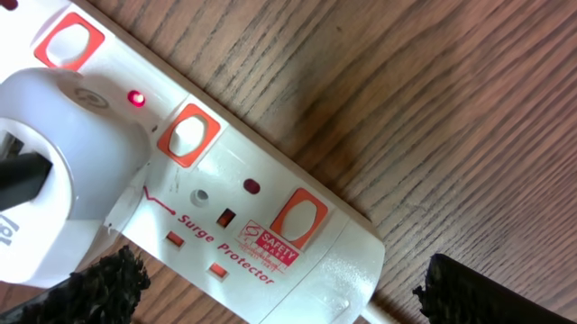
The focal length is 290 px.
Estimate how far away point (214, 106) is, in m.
0.121
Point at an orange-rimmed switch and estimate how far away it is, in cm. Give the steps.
Location: (301, 216)
Edge pixels: (285, 238), (314, 197)
Size in the image = sqrt((314 - 285)**2 + (238 - 197)**2) = 50 px
Real size ~ 2.0 cm
Depth = focal length * real size / size in the image = 290 * 2.0 / 50 = 11.6 cm
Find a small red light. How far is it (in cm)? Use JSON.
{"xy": [137, 99], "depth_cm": 11.0}
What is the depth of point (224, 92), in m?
0.131
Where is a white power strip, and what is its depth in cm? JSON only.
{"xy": [237, 220], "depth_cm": 11.8}
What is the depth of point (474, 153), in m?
0.130
